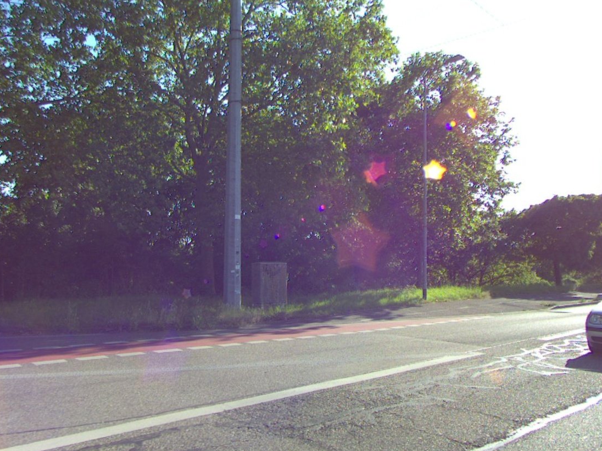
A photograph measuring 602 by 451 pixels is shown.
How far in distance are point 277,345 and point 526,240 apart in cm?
2912

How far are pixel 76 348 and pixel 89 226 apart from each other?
41.0ft

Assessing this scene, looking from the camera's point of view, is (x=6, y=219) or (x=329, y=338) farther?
(x=6, y=219)

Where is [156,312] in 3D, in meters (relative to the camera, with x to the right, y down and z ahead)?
(-3.80, 2.21, 13.95)

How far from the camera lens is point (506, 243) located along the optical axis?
110 feet

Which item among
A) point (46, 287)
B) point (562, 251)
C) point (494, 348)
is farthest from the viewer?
point (562, 251)

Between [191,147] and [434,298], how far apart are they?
35.7 ft

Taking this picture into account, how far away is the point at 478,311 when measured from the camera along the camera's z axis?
1853cm

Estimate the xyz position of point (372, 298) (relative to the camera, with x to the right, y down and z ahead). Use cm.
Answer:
(241, 243, 1916)

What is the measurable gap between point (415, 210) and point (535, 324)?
15500mm

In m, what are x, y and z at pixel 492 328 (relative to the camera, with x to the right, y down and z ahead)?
(4.48, 2.37, 13.59)

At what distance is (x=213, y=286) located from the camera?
20.9 m

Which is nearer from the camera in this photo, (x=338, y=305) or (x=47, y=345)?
(x=47, y=345)

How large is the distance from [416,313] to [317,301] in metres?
3.07

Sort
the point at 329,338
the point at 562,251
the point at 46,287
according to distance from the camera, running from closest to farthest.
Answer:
the point at 329,338
the point at 46,287
the point at 562,251

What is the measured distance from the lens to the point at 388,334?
39.9 ft

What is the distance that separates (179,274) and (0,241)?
8887 mm

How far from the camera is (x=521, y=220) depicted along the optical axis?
123 feet

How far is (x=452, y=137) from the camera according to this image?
982 inches

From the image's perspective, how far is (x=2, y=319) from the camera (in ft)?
39.5

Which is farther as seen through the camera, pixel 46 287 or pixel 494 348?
pixel 46 287

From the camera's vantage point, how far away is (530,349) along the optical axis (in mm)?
9939

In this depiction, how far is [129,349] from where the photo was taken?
9083 millimetres
